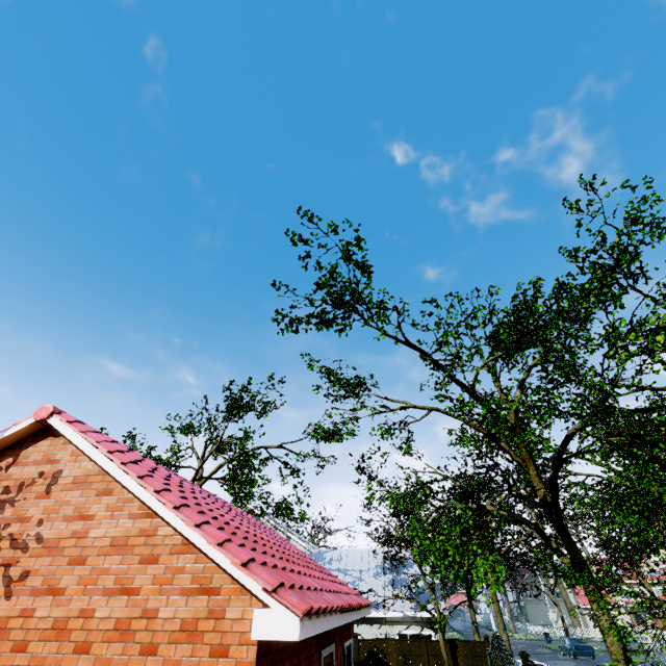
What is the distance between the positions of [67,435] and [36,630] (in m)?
2.96

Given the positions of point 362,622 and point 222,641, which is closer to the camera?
point 222,641

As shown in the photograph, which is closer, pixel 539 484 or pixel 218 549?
pixel 218 549

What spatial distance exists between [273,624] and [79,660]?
2.82 m

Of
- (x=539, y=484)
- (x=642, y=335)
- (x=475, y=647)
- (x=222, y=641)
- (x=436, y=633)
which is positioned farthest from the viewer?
(x=436, y=633)

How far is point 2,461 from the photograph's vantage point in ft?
21.9

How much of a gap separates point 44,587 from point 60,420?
284 cm

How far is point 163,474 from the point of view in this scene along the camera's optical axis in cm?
754

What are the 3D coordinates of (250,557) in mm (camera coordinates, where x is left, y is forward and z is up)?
(1199, 4824, -3249)

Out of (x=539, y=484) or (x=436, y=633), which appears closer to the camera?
(x=539, y=484)

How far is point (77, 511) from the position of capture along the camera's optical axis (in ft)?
19.0

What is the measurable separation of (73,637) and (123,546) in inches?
43.9

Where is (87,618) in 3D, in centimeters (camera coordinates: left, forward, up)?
(352, 478, -410)

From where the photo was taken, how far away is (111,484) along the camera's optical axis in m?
5.99

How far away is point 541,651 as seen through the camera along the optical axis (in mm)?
34281

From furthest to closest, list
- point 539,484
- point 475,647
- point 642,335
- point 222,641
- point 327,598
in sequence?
1. point 475,647
2. point 539,484
3. point 642,335
4. point 327,598
5. point 222,641

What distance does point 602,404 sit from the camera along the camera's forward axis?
6980 mm

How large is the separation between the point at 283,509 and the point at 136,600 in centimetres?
2234

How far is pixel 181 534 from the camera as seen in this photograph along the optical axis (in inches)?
207

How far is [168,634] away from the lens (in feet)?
14.8

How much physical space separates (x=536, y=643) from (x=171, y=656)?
56.8 meters

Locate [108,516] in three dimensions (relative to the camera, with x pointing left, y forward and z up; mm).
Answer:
(3796, 5637, -3109)

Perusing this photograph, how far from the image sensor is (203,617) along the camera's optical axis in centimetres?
456
